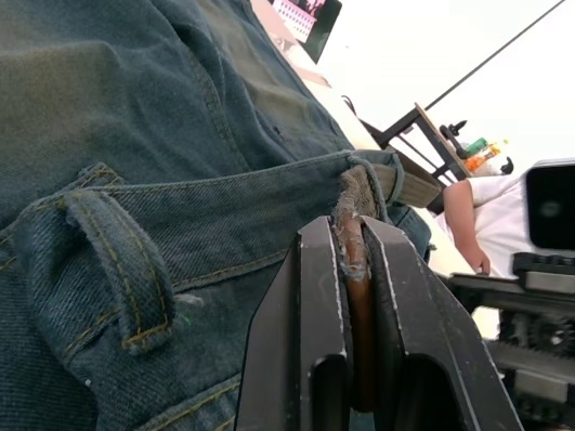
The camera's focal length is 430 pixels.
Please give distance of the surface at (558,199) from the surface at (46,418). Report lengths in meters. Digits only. 0.206
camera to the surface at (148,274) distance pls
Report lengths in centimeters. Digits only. 10.8
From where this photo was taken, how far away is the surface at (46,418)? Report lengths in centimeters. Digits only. 10.1
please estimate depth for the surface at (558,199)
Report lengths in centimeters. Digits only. 18.8
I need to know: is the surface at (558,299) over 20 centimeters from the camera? no
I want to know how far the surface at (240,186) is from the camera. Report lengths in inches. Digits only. 6.8
